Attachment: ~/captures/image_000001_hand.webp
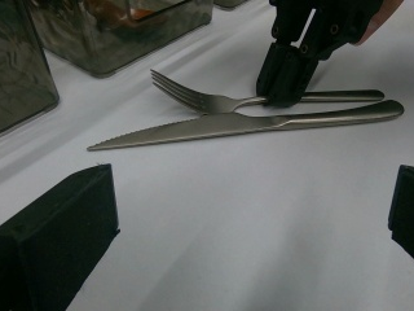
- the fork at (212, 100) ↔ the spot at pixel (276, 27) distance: 6.7 centimeters
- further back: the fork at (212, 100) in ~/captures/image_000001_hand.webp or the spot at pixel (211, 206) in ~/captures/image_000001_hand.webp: The fork at (212, 100) in ~/captures/image_000001_hand.webp
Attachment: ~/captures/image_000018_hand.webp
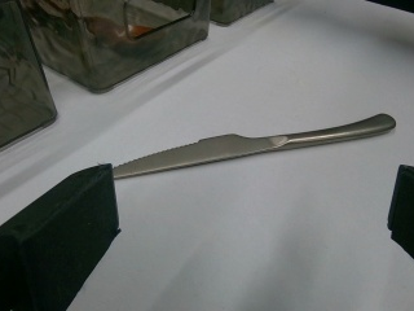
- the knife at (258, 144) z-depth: 19.2 centimeters
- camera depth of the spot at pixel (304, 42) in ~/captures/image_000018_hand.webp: 32.3 centimeters
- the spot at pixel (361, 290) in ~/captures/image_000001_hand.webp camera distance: 12.5 centimeters
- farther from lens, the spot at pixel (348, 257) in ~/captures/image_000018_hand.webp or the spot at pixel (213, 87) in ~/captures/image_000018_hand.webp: The spot at pixel (213, 87) in ~/captures/image_000018_hand.webp
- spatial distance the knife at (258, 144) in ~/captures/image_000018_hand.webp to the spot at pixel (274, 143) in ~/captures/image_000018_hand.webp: 1.3 centimeters
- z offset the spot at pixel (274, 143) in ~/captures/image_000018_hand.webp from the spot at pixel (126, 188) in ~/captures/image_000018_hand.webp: 3.3 centimeters
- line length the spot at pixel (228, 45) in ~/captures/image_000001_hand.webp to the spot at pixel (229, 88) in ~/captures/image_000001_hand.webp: 6.9 centimeters
